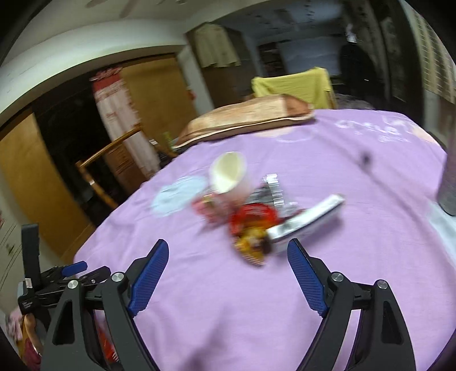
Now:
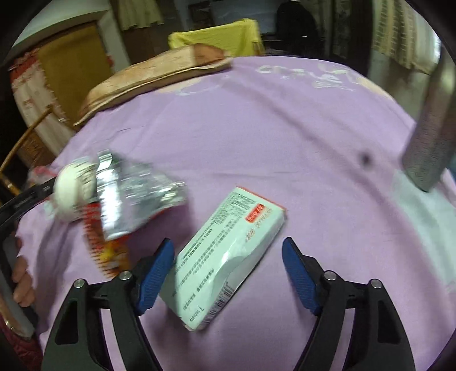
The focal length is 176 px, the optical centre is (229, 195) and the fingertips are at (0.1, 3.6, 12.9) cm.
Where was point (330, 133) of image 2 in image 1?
[389, 178]
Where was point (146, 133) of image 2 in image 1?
[262, 168]
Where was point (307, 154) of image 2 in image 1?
[374, 193]
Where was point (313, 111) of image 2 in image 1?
[379, 163]
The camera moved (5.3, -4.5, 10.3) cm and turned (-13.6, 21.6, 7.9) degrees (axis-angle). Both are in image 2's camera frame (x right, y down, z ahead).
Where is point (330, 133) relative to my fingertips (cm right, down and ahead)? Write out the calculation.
Same point in image 1: (389, 178)
Lens distortion: too large to triangulate
Depth by eye ≈ 18.1 cm
Right of the camera ≈ 12.5 cm
Down from the camera ≈ -7.6 cm
From the fingertips = (right, down, depth) - fingertips = (12.5, -7.6, 18.1) - (0.1, 3.6, 12.9) = (12.4, -11.2, 5.2) cm
Between the fingers? no
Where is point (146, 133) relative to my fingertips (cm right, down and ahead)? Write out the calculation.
Same point in image 1: (262, 168)
Lens distortion: too large to triangulate
Depth by eye ≈ 25.5 cm
Right of the camera ≈ -13.7 cm
Down from the camera ≈ -10.2 cm
From the fingertips = (right, down, depth) - fingertips = (-13.7, -10.2, 25.5) - (0.1, 3.6, 12.9) = (-13.8, -13.8, 12.6) cm
Between the fingers? no
